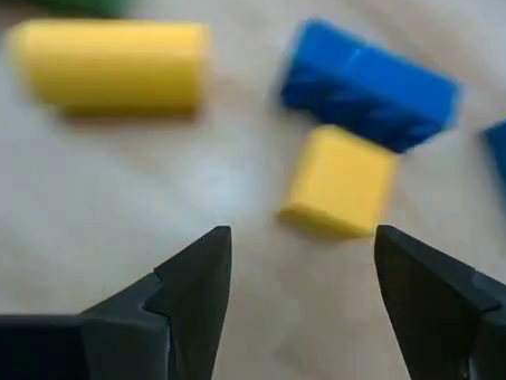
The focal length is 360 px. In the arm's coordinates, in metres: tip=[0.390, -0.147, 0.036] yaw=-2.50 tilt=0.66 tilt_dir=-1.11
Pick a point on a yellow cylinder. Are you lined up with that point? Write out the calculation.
Yellow cylinder: pixel (102, 66)
Spot straight below the gripper: (280, 253)
Offset right in the image ≈ -0.066 m
Offset up in the image ≈ 0.058 m
Image right, in the arm's axes = (cos(yaw), sin(yaw)) = (cos(-2.50), sin(-2.50)) = (-0.801, -0.598)
Image up, in the arm's axes = (-sin(yaw), cos(yaw)) = (0.598, -0.801)
Move = offset right * image right + offset up * image up = -0.066 * (-0.801, -0.598) + 0.058 * (0.598, -0.801) = (0.088, -0.007) m
Goal = tip + move = (0.390, -0.147) + (0.088, -0.007) = (0.478, -0.154) m
Length of the move = sqrt(0.088^2 + (-0.007)^2) = 0.088 m
Lined up (within 0.02 m)? 0.088 >= 0.02, so no
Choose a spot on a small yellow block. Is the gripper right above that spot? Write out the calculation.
Small yellow block: pixel (337, 200)
Spot straight below the gripper: (280, 253)
Offset right in the image ≈ 0.015 m
Offset up in the image ≈ 0.015 m
Image right, in the arm's axes = (cos(yaw), sin(yaw)) = (cos(-2.50), sin(-2.50)) = (-0.801, -0.598)
Image up, in the arm's axes = (-sin(yaw), cos(yaw)) = (0.598, -0.801)
Move = offset right * image right + offset up * image up = 0.015 * (-0.801, -0.598) + 0.015 * (0.598, -0.801) = (-0.003, -0.021) m
Goal = tip + move = (0.390, -0.147) + (-0.003, -0.021) = (0.387, -0.168) m
Length of the move = sqrt((-0.003)^2 + (-0.021)^2) = 0.021 m
Lined up (within 0.02 m)? 0.021 >= 0.02, so no
